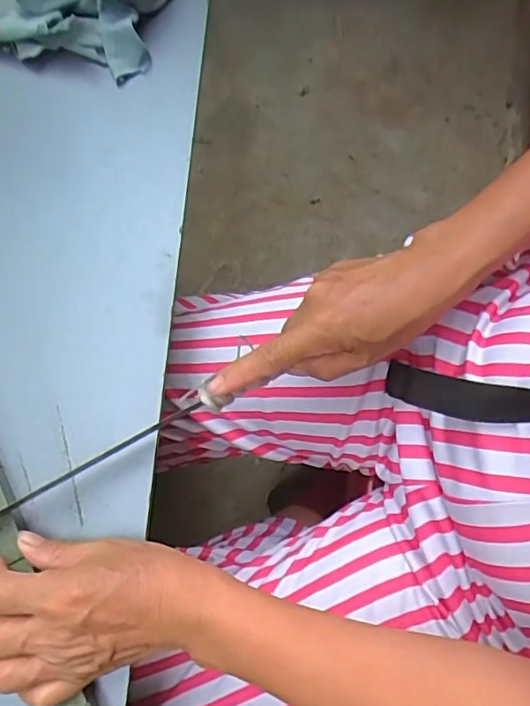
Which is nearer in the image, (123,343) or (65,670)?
(65,670)

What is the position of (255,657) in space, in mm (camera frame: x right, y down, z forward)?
(-5, 159, 291)

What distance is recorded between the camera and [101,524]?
0.355 metres

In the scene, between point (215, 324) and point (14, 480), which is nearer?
point (14, 480)

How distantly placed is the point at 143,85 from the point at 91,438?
287 millimetres

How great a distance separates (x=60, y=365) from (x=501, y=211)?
1.000ft

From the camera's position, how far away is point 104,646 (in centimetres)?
29.8

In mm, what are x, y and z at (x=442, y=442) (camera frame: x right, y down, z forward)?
(112, 57, 351)

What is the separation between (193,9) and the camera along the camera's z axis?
0.451m

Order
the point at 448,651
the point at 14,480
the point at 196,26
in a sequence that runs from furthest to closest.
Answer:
the point at 196,26
the point at 14,480
the point at 448,651

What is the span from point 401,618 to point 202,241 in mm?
772

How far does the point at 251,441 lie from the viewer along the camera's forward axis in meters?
0.462

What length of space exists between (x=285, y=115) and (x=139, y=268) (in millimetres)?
821

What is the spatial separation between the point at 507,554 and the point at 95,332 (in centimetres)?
29.6

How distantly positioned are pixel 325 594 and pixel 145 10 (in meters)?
0.486

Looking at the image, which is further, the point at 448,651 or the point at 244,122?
the point at 244,122

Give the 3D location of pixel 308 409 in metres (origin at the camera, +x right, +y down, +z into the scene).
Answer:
(0.034, 0.044, 0.431)

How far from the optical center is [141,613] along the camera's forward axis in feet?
0.977

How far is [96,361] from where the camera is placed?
15.13 inches

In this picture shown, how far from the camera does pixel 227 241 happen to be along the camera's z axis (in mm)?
1037

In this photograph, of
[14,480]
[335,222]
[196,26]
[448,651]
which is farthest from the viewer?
[335,222]

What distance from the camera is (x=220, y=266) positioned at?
100.6 cm

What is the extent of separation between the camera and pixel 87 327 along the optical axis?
15.54 inches
